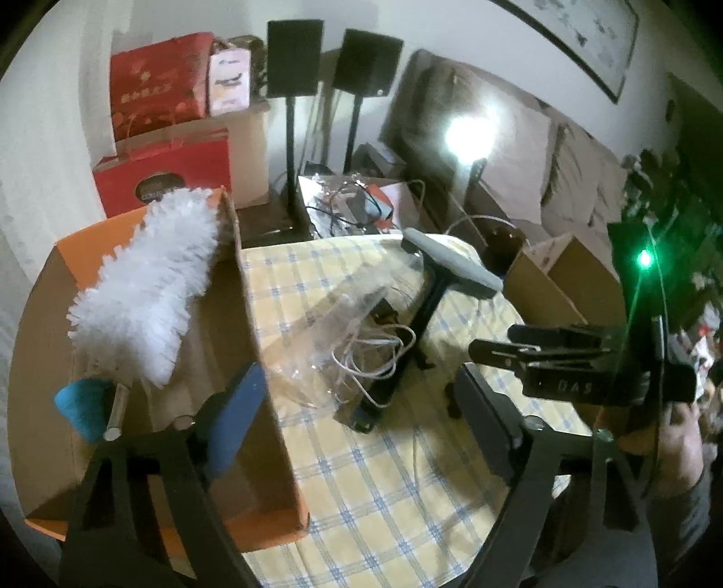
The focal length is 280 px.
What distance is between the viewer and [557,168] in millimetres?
1000

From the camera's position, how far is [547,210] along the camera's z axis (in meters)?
1.122

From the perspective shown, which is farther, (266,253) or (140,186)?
(140,186)

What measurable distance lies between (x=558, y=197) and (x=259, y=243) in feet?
4.449

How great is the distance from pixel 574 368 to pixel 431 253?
243 millimetres

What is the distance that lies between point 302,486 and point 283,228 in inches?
23.47

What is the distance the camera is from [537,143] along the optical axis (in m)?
0.874

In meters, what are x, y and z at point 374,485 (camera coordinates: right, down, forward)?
(0.013, 0.160, 0.190)

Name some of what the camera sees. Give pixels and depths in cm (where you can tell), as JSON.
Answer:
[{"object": "white duster", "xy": [145, 294], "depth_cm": 17.7}, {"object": "orange box", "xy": [267, 407]}]

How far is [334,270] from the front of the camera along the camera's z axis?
0.340m

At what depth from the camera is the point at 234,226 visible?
0.224 m

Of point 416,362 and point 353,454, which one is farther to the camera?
point 416,362

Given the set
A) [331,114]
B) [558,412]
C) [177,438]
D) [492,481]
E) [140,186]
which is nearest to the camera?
[177,438]

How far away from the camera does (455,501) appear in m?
0.184

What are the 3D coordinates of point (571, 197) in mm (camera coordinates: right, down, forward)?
(1111, -495, 1078)

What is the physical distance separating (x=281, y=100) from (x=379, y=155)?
41.0 cm

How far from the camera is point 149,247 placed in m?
0.188

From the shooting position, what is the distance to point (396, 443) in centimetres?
21.8
